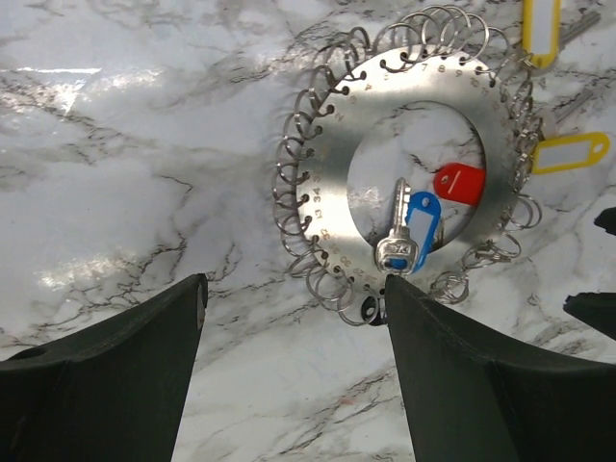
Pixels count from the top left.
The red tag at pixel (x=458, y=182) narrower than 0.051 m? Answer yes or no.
yes
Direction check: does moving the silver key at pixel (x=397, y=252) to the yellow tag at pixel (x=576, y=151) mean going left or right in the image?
right
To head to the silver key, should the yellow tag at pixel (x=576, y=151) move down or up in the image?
down
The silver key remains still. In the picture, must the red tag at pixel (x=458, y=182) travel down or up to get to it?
down
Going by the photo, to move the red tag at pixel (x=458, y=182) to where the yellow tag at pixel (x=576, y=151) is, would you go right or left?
right
